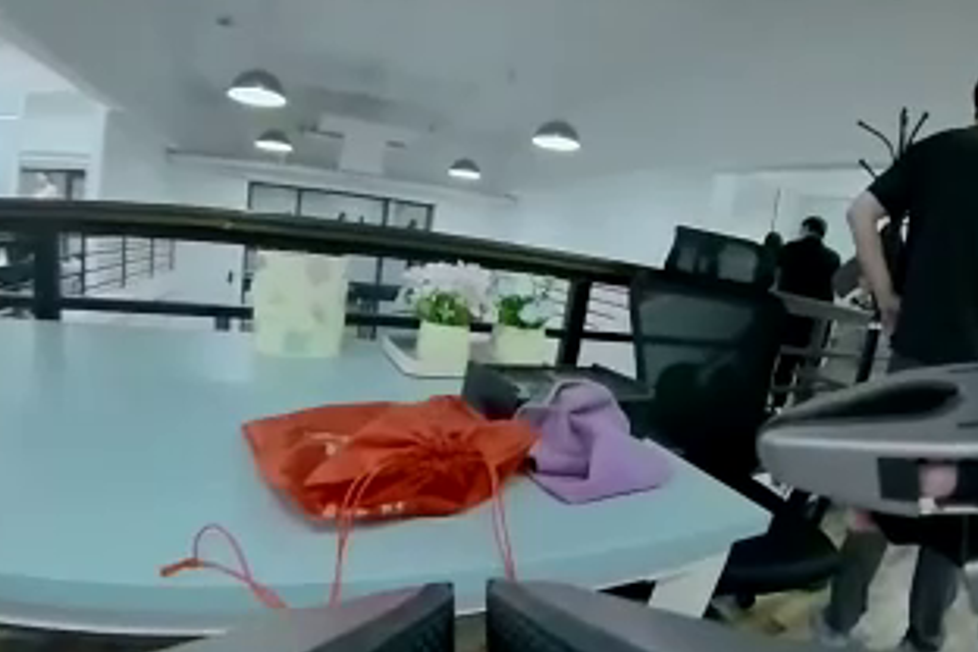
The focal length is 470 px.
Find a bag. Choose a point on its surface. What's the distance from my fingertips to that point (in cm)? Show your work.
Where the fingertips would meet: pixel (489, 567), depth ≈ 11.0 cm
Bag: pixel (387, 462), depth ≈ 33.9 cm
Ahead = object depth − fingertip depth = 33.9 − 11.0 = 22.9 cm
Right of the fingertips ≈ -5.9 cm
Down from the fingertips ≈ 2.9 cm
Straight-line distance = √(ahead² + right² + down²) = √(22.9² + (-5.9)² + 2.9²) = 23.8 cm
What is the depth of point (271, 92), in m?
3.615
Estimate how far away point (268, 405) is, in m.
0.590
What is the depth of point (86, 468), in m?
0.361
